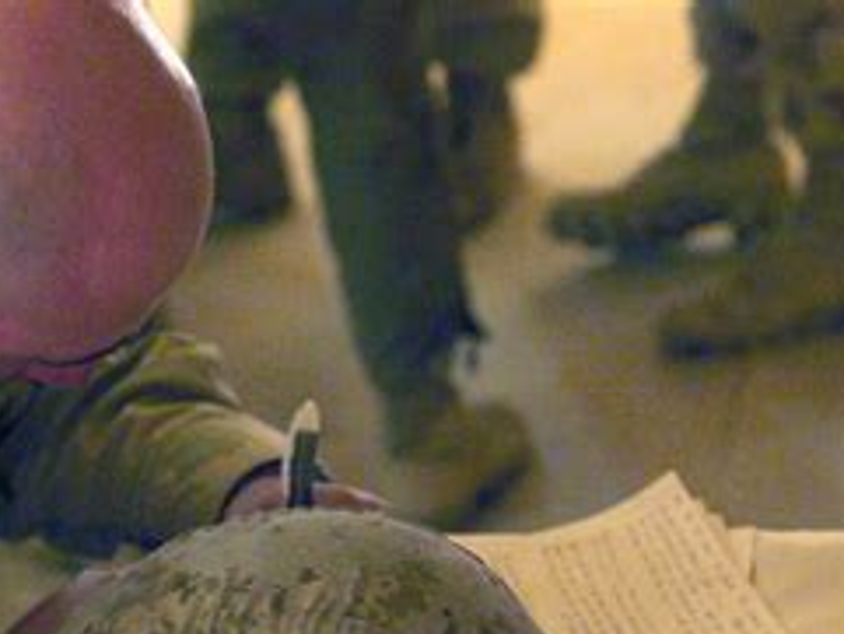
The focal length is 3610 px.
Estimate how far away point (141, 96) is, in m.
1.740
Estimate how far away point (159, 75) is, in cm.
175.0
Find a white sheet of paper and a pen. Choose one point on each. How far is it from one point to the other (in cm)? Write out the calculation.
White sheet of paper: at (642, 600), depth ≈ 212.5 cm
Pen: at (302, 457), depth ≈ 194.8 cm
Difference across the image ≈ 21.3 cm
Depth difference = 212.5 - 194.8 = 17.7 cm
Straight-line distance = √(difference across the image² + depth difference²) = √(21.3² + 17.7²) = 27.7 cm
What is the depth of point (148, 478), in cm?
208.9
